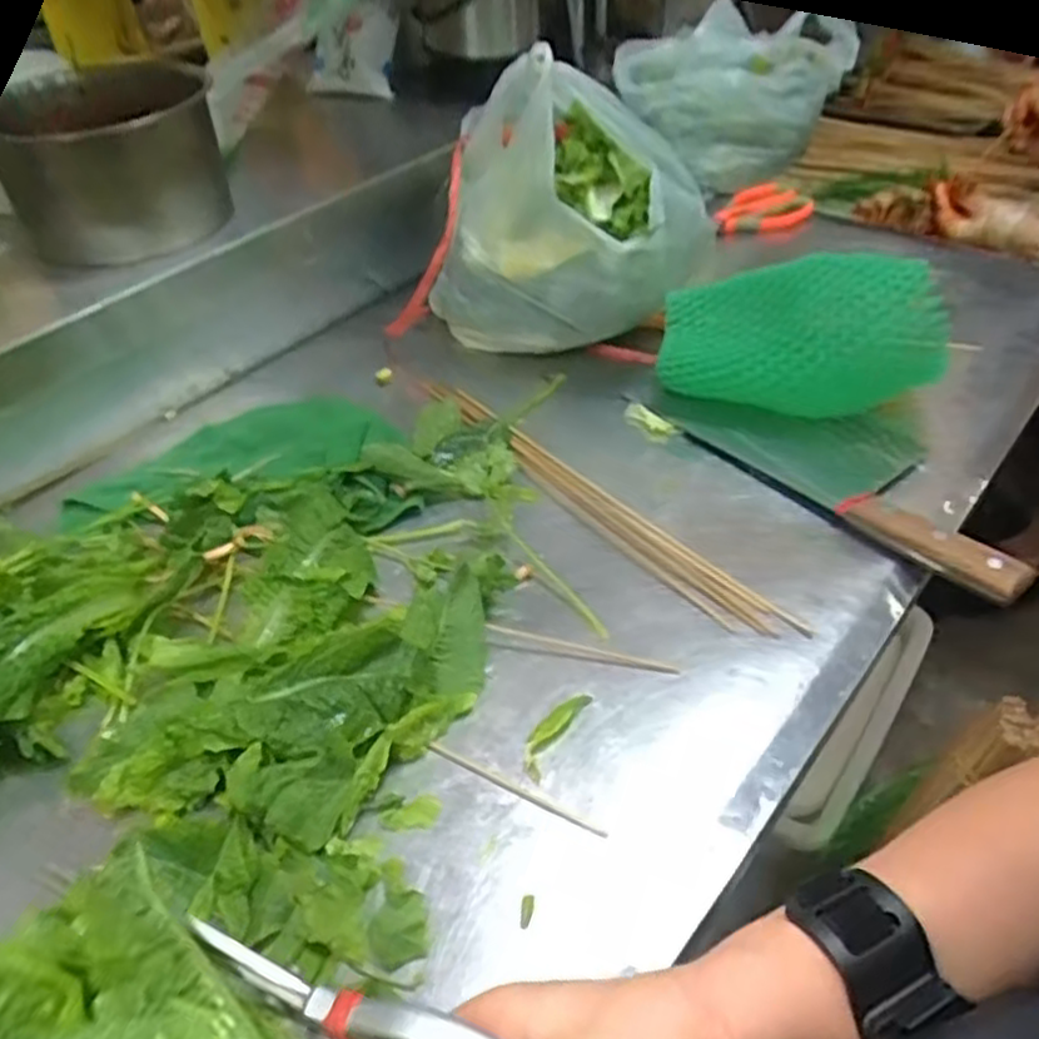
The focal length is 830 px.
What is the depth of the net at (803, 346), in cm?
66.6
